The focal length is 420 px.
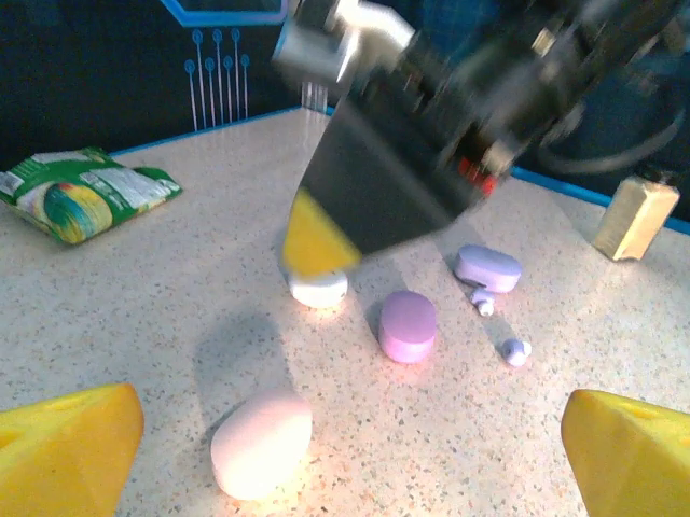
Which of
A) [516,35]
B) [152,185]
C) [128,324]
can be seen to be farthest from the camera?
[152,185]

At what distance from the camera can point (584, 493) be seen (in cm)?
8.4

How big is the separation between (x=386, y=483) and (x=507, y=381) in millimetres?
122

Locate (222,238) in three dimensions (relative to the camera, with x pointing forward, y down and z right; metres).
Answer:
(0.407, -0.019, -0.119)

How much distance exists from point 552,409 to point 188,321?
26.6 centimetres

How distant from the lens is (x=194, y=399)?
25.9 centimetres

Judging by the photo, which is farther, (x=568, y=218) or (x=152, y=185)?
(x=568, y=218)

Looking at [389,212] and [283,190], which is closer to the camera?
[389,212]

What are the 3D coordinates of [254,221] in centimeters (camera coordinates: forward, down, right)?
(44.1, -3.8, -9.4)

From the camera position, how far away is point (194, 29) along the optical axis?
59.7 cm

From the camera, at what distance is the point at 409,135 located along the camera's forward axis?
0.150 m

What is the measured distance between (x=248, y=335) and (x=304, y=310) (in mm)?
50

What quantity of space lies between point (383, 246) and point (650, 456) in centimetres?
9.6

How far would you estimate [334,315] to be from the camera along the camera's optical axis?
33.7 centimetres

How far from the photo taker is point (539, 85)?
0.170 m

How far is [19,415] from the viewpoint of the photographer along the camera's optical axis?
7.0 cm

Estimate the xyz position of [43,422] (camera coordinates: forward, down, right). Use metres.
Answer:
(0.068, 0.027, -0.050)

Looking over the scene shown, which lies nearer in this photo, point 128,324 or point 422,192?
point 422,192

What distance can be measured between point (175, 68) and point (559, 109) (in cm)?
57.4

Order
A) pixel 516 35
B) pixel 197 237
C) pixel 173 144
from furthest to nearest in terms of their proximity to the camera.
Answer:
pixel 173 144 → pixel 197 237 → pixel 516 35

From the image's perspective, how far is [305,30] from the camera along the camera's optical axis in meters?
0.190

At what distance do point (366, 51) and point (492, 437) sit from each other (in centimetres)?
23.5

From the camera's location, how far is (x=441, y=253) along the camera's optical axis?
431 millimetres
